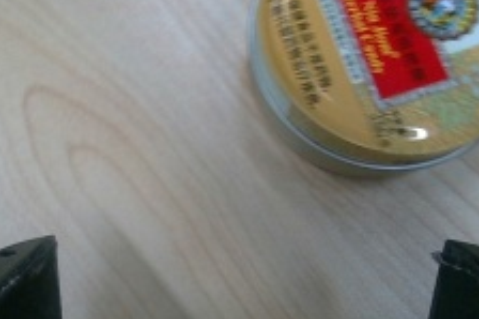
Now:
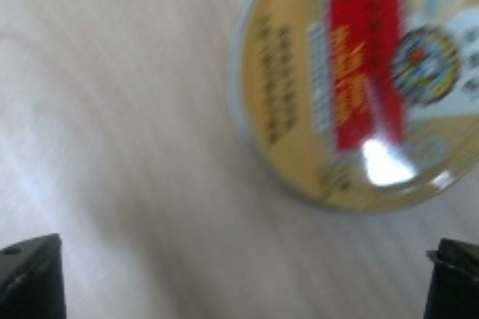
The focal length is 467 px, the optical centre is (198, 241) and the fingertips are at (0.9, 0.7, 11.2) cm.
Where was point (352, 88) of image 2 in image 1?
[377, 39]
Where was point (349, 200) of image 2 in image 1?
[412, 143]
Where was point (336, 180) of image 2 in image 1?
[392, 125]
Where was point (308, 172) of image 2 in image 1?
[360, 122]
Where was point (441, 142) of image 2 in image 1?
out of view
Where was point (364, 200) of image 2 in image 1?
[428, 141]
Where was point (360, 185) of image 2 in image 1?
[418, 126]
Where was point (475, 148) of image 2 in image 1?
out of view
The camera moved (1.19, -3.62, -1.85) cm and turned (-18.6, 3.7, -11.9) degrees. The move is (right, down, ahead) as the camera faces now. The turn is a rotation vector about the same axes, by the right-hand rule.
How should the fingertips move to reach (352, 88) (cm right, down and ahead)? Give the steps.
In image 1: (377, 39)
Lens distortion: small
Without the rotation = (377, 39) rotated by (18.6, -3.7, 11.9) degrees = (438, -117)
Parallax in y = -117 - 88 = -205 px
Pixels from centre = -117 - 241 = -358 px
Depth = (focal length * move down - pixels from centre * move ahead) / parallax = (467 * (-3.62) - (-358) * (-1.85)) / (-205) = (-1690.54 - 662.3) / (-205) = -2352.84 / (-205) = 11.5 cm
Right of the camera = (x - centre x) * depth / focal length = (352 - 198) * 11.5 / 467 = 3.8 cm
Down from the camera = (y - centre y) * depth / focal length = (88 - 241) * 11.5 / 467 = -3.8 cm
Offset = (right, down, depth) - fingertips = (3.8, -3.8, 11.5) - (0.9, 0.7, 11.2) = (2.9, -4.5, 0.3) cm
Between the fingers? no
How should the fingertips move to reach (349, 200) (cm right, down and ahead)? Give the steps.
In image 1: (412, 143)
Lens distortion: small
Without the rotation = (412, 143) rotated by (18.6, -3.7, 11.9) degrees = (432, 24)
Parallax in y = 24 - 200 = -176 px
Pixels from centre = 24 - 241 = -217 px
Depth = (focal length * move down - pixels from centre * move ahead) / parallax = (467 * (-3.62) - (-217) * (-1.85)) / (-176) = (-1690.54 - 401.45) / (-176) = -2091.99 / (-176) = 11.9 cm
Right of the camera = (x - centre x) * depth / focal length = (349 - 198) * 11.9 / 467 = 3.8 cm
Down from the camera = (y - centre y) * depth / focal length = (200 - 241) * 11.9 / 467 = -1.0 cm
Offset = (right, down, depth) - fingertips = (3.8, -1.0, 11.9) - (0.9, 0.7, 11.2) = (2.9, -1.7, 0.7) cm
Between the fingers? maybe
